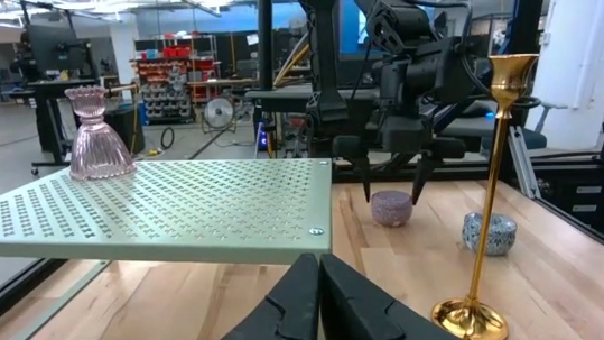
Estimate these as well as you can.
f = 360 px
Gripper frame: the slim gold candlestick at 463,315's up/down offset from the tool axis? Measure in millimetres. Return JSON. Count down as positive.
Answer:
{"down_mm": 153}
what's the forward distance to the slim gold candlestick at 463,315 from the fingertips along the approach axis
Measure in millimetres. Return JSON.
Answer:
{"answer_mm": 183}
how much left or right till im lined up with the slim gold candlestick at 463,315
Measure in millimetres. Return JSON. Count left as positive.
Answer:
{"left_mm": -153}
